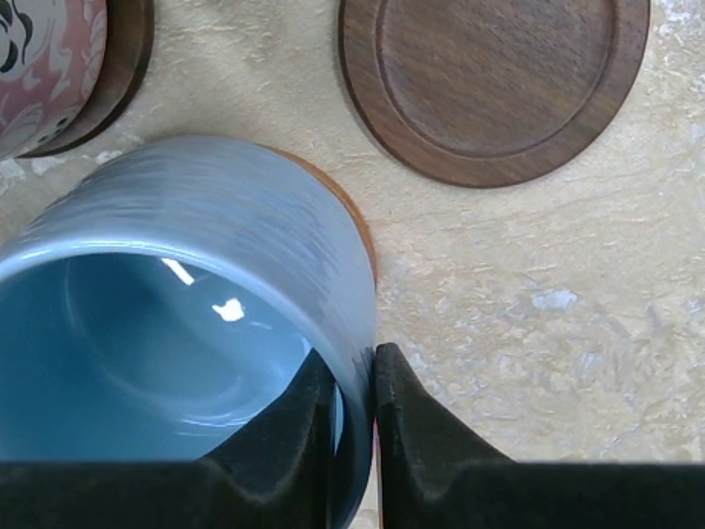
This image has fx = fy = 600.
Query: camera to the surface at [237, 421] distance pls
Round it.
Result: ~19cm
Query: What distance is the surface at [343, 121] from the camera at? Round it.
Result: ~19cm
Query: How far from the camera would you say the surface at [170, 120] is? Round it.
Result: ~19cm
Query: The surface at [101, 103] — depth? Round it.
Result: ~18cm
